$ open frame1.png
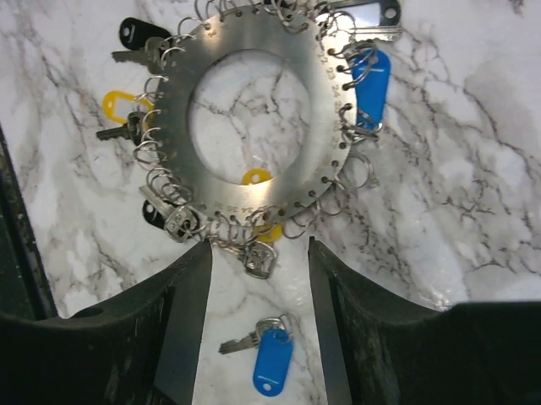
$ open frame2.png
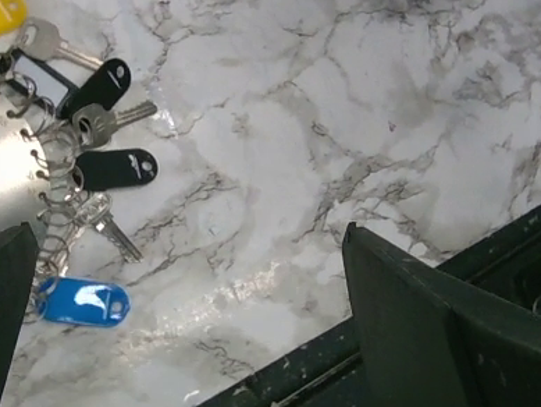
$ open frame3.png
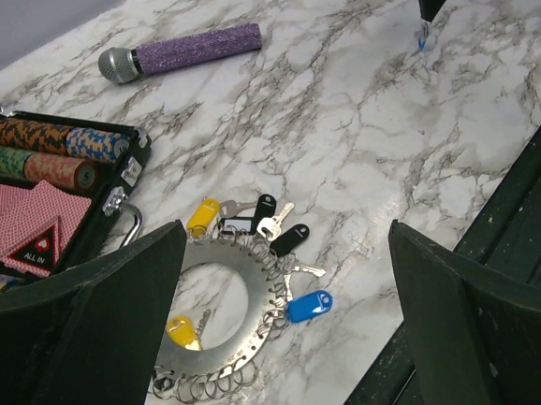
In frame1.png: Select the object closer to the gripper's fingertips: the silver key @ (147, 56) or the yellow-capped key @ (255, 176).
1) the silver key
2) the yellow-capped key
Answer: 2
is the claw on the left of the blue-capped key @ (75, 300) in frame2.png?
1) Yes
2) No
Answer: 2
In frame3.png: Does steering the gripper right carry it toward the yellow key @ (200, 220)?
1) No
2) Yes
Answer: 1
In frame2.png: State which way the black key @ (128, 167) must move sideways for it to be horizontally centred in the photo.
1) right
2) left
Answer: 1
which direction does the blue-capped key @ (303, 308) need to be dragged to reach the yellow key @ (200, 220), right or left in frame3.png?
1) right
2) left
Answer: 2
